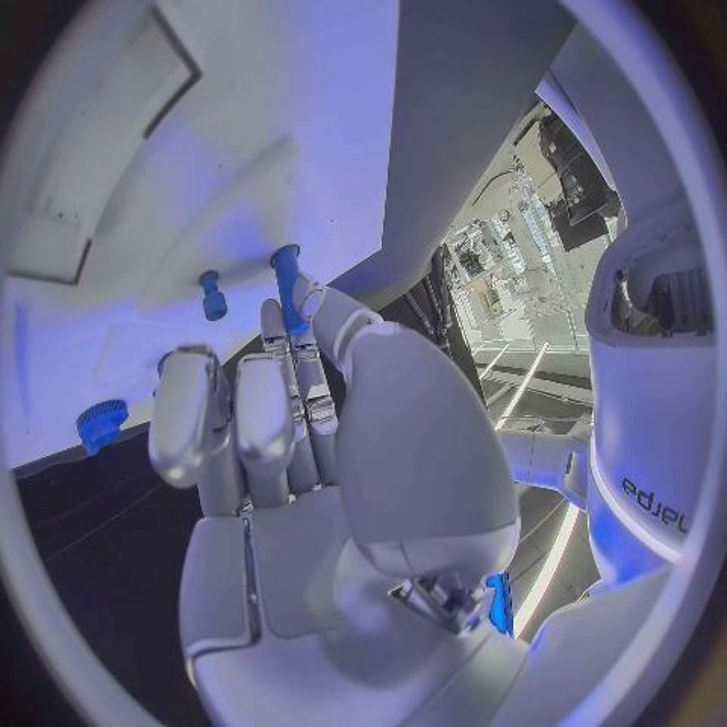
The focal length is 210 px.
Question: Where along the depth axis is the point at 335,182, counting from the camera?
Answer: 10.0 centimeters

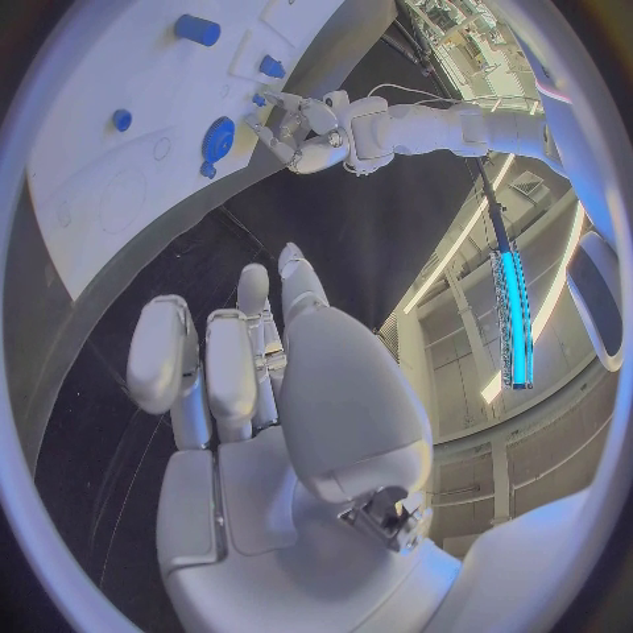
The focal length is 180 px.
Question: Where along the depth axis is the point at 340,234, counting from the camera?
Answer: 101.7 centimeters

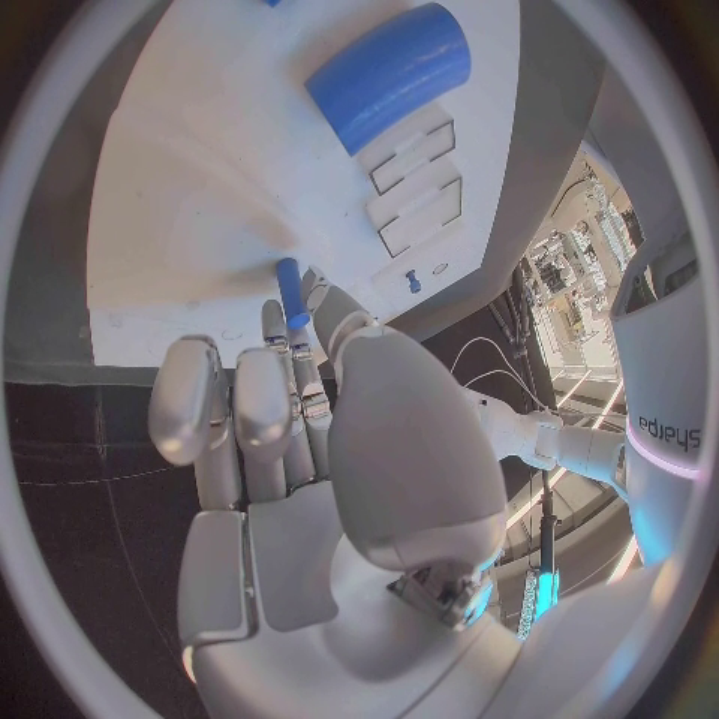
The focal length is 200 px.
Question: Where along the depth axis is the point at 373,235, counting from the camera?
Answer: 15.9 centimeters

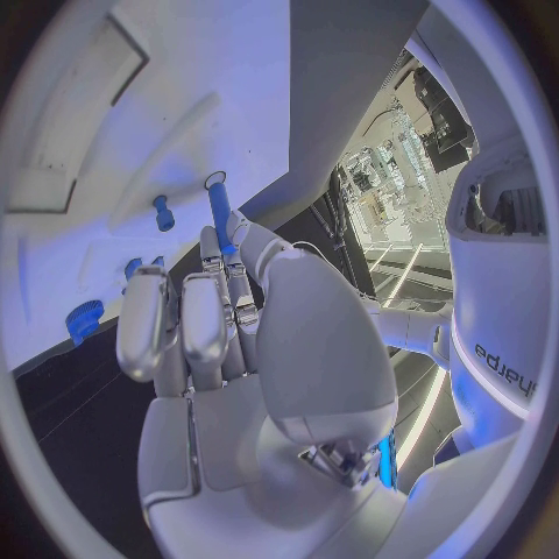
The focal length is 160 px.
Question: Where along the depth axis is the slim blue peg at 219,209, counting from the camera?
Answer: 12.1 centimeters

